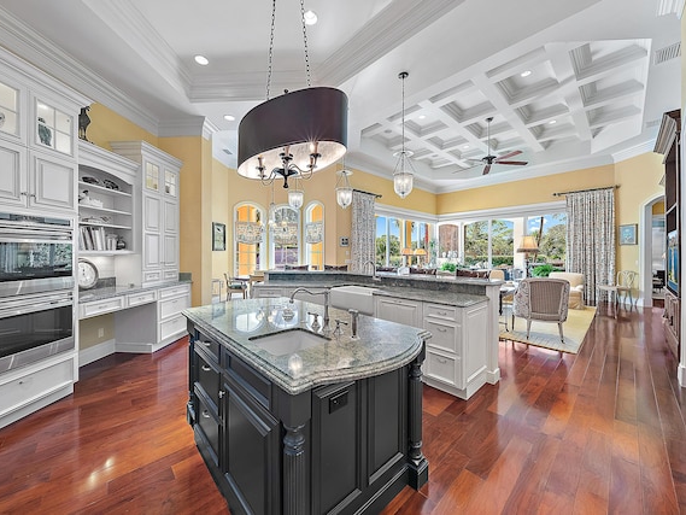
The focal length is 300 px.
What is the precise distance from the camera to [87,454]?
2.05 meters

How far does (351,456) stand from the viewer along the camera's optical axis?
4.75ft

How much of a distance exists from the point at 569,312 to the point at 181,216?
8.03 m

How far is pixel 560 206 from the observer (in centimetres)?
853

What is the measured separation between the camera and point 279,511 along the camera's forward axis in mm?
1221

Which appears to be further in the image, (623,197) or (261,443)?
(623,197)

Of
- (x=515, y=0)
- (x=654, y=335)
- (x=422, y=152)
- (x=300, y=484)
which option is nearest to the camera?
(x=300, y=484)

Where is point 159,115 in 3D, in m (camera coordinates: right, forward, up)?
(-2.94, 4.70, 2.28)

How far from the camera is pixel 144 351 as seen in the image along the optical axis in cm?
402

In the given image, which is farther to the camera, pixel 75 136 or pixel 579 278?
pixel 579 278

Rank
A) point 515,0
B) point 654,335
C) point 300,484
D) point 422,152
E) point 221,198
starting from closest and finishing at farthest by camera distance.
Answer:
point 300,484 < point 515,0 < point 654,335 < point 221,198 < point 422,152

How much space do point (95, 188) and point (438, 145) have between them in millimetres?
7439

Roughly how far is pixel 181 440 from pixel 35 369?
1528mm

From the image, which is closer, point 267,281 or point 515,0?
point 515,0

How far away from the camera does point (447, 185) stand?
10.6m

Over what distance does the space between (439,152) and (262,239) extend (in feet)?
17.7

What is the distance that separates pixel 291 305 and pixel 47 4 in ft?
11.6

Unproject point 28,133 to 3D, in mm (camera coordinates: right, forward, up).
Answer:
(-2696, 2483, 1064)

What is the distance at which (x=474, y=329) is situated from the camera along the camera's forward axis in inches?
116

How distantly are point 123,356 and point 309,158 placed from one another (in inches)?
151

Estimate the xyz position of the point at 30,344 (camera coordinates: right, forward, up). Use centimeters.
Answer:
(-267, 248, -74)

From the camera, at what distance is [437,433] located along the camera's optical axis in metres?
2.34

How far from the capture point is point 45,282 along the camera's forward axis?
2595mm
